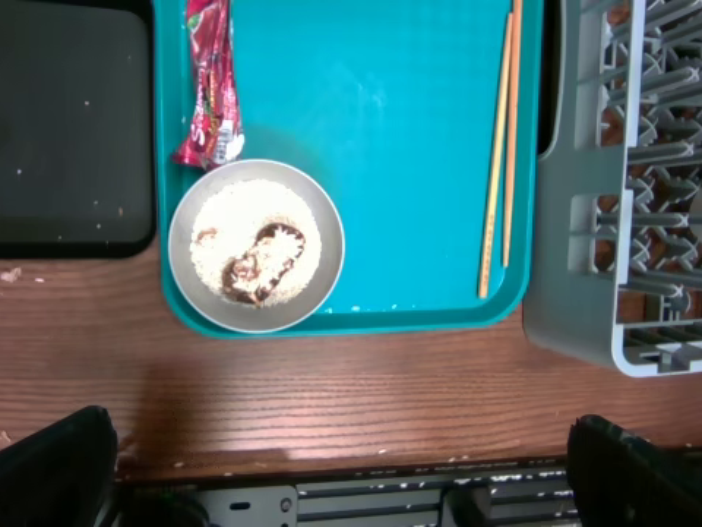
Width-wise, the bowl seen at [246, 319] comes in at 12.4 centimeters.
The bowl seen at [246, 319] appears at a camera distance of 34.2 centimeters.
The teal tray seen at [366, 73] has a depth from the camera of 37.8 centimeters.
